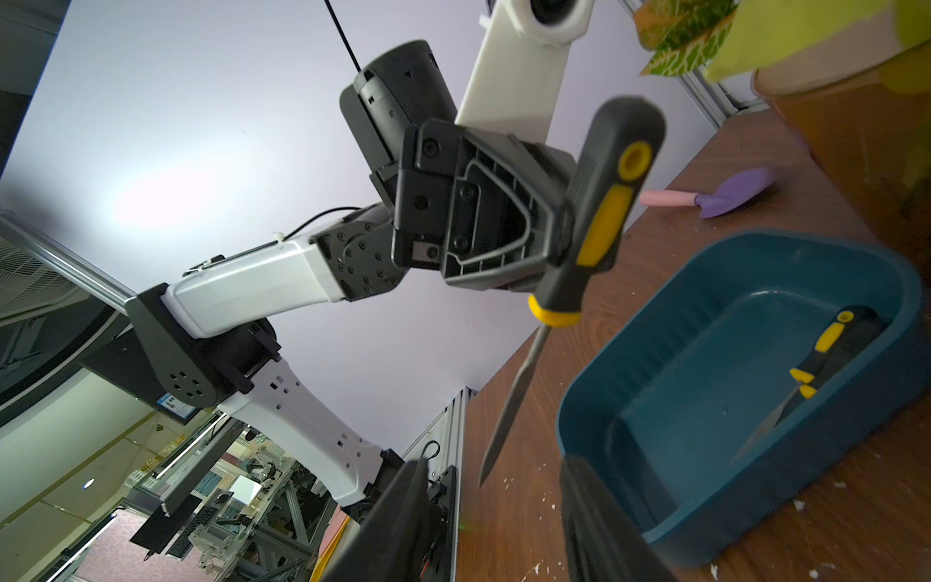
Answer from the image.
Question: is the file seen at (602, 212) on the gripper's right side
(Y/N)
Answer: Y

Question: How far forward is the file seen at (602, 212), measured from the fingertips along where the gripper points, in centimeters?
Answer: about 2.8cm

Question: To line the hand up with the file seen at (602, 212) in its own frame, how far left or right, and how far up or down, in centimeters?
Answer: 3.4cm right, 6.6cm up

